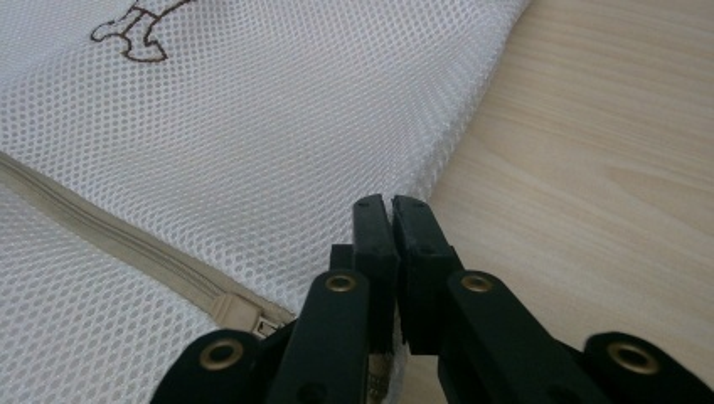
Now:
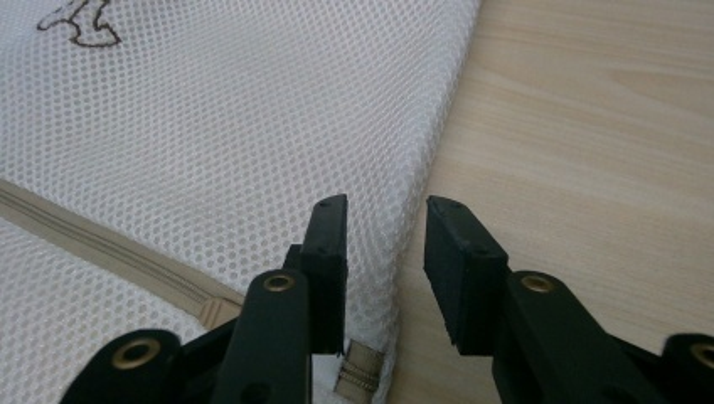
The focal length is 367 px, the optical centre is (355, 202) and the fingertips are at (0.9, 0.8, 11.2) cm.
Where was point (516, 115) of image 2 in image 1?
[514, 204]
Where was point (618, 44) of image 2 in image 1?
[618, 140]
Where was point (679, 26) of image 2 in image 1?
[676, 127]
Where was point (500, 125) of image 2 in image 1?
[499, 213]
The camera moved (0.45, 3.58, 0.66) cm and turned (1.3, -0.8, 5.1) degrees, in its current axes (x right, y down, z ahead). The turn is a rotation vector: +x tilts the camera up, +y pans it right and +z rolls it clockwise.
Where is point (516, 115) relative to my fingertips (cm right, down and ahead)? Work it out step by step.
Match in image 1: (514, 204)
Lens distortion: small
With the camera's turn undone = (514, 204) rotated by (-1.3, 0.8, -5.1) degrees = (520, 198)
Parallax in y = 198 − 115 = 83 px
Pixels from centre = 198 − 202 = -4 px
Depth = (focal length × move down − pixels from centre × move ahead) ÷ parallax = (367 × 3.58 − (-4) × 0.66) ÷ 83 = (1313.86 − (-2.64)) ÷ 83 = 1316.5 ÷ 83 = 15.9 cm
Right of the camera = (x − centre x) × depth ÷ focal length = (516 − 355) × 15.9 ÷ 367 = 7.0 cm
Down from the camera = (y − centre y) × depth ÷ focal length = (115 − 202) × 15.9 ÷ 367 = -3.8 cm
Offset = (right, down, depth) − fingertips = (7.0, -3.8, 15.9) − (0.9, 0.8, 11.2) = (6.1, -4.6, 4.7) cm
Between the fingers? no
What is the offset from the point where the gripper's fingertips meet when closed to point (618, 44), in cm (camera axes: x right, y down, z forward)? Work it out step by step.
Match in image 1: (618, 140)
Lens distortion: small
With the camera's turn undone = (618, 140) rotated by (-1.3, 0.8, -5.1) degrees = (618, 124)
Parallax in y = 124 − 44 = 80 px
Pixels from centre = 124 − 202 = -78 px
Depth = (focal length × move down − pixels from centre × move ahead) ÷ parallax = (367 × 3.58 − (-78) × 0.66) ÷ 80 = (1313.86 − (-51.48)) ÷ 80 = 1365.34 ÷ 80 = 17.1 cm
Right of the camera ≈ 12.5 cm
Down from the camera ≈ -7.4 cm
Offset = (right, down, depth) − fingertips = (12.5, -7.4, 17.1) − (0.9, 0.8, 11.2) = (11.6, -8.2, 5.9) cm
Between the fingers? no
